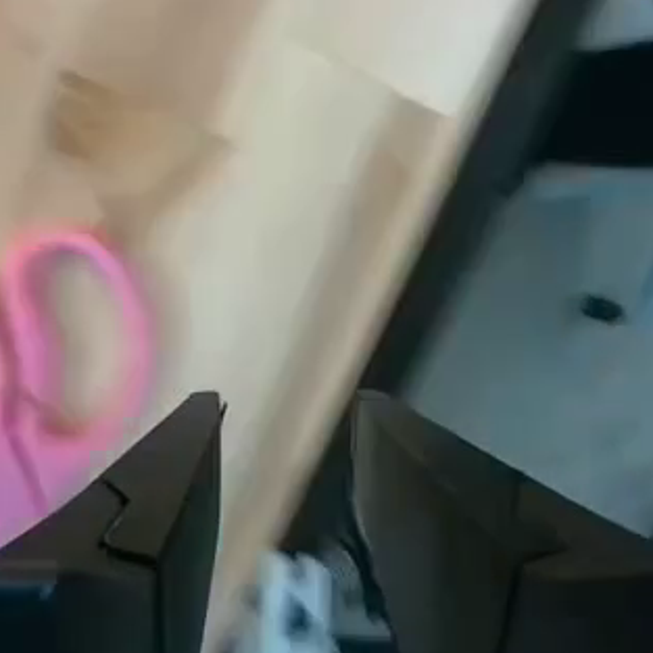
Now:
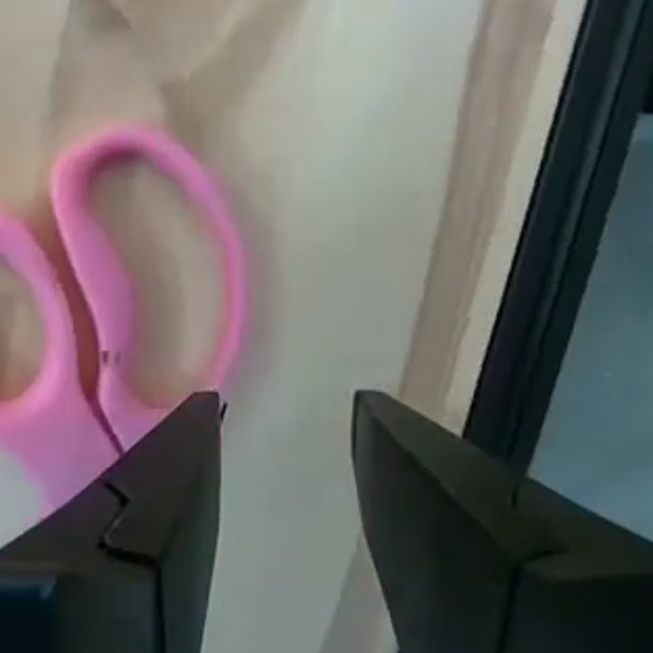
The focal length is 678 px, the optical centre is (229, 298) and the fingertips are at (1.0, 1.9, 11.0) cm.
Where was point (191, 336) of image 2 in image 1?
[96, 388]
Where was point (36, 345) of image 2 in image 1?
out of view
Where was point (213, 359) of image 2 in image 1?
[113, 407]
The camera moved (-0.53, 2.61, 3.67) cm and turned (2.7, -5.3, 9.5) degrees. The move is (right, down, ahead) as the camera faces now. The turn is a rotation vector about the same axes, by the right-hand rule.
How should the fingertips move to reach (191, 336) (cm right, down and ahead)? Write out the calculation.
Match in image 1: (96, 388)
Lens distortion: small
With the camera's turn undone = (96, 388) rotated by (-2.7, 5.3, -9.5) degrees = (178, 435)
Disparity in y = 435 - 336 = 99 px
Pixels from centre = 435 - 298 = 137 px
Depth = (focal length × move down - pixels from centre × move ahead) / disparity = (678 × 2.61 - 137 × 3.67) / 99 = (1769.58 - 502.79) / 99 = 1266.79 / 99 = 12.8 cm
Right of the camera = (x - centre x) × depth / focal length = (191 - 229) × 12.8 / 678 = -0.7 cm
Down from the camera = (y - centre y) × depth / focal length = (336 - 298) × 12.8 / 678 = 0.7 cm
From the fingertips = (right, down, depth) - fingertips = (-0.7, 0.7, 12.8) - (1.0, 1.9, 11.0) = (-1.7, -1.2, 1.8) cm
Would closing now pinch that exact spot? no
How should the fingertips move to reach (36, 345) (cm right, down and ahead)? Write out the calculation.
Match in image 1: out of view, so can't triangulate
Depth ≈ 12.2 cm
Right of the camera = (x - centre x) × depth / focal length = (36 - 229) × 12.2 / 678 = -3.5 cm
Down from the camera = (y - centre y) × depth / focal length = (345 - 298) × 12.2 / 678 = 0.8 cm
From the fingertips = (right, down, depth) - fingertips = (-3.5, 0.8, 12.2) - (1.0, 1.9, 11.0) = (-4.5, -1.1, 1.2) cm
Would closing now pinch that exact spot? no
